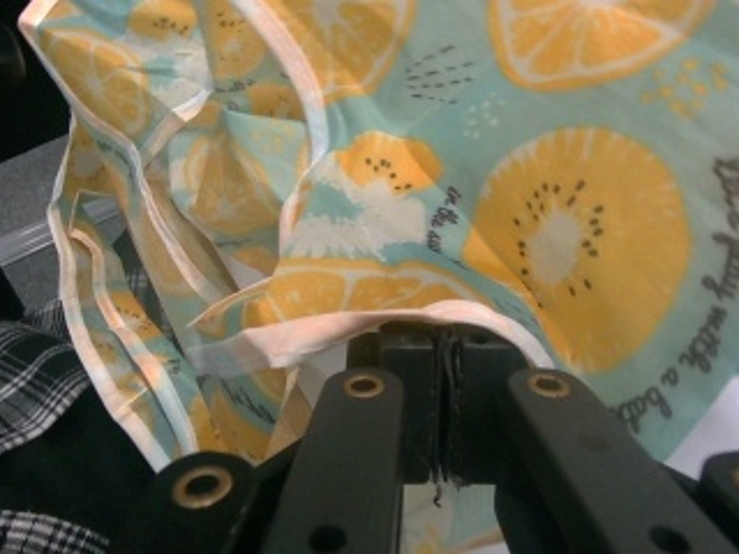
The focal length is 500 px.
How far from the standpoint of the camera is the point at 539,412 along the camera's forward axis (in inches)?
2.61

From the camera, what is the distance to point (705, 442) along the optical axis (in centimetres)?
16.2

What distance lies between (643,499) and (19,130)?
141.6cm

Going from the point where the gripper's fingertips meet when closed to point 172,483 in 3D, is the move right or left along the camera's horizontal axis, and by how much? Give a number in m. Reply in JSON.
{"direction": "left", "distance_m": 0.033}

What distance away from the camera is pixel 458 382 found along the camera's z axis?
0.081 meters

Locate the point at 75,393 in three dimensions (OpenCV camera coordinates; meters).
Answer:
(-0.160, 0.064, 0.276)

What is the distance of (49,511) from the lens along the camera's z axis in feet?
0.750

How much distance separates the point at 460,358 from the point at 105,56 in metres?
0.191

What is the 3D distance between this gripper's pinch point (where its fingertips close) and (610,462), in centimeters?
6.0

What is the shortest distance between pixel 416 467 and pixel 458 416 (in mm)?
11

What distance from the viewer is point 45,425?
0.862 feet

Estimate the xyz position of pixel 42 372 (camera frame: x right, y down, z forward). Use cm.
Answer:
(-18.5, 5.4, 28.6)

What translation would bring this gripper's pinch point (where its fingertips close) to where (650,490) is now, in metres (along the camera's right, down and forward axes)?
(0.018, 0.016, -0.060)

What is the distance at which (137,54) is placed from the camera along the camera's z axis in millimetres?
194

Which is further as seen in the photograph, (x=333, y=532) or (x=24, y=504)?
(x=24, y=504)

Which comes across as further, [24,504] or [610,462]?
[24,504]

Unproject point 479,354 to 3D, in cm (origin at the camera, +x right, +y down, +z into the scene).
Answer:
(1.8, 1.2, 8.0)

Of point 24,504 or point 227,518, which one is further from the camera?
point 24,504

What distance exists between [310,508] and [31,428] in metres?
0.274

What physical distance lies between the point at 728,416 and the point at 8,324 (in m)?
0.375

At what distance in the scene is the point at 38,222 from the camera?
49.91 inches

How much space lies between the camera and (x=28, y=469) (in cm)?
24.3

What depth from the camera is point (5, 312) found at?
18.48 inches

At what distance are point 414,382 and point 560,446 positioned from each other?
2.7 centimetres

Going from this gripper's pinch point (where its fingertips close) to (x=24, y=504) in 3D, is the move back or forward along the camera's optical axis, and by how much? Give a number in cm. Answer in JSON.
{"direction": "forward", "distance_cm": 11.3}
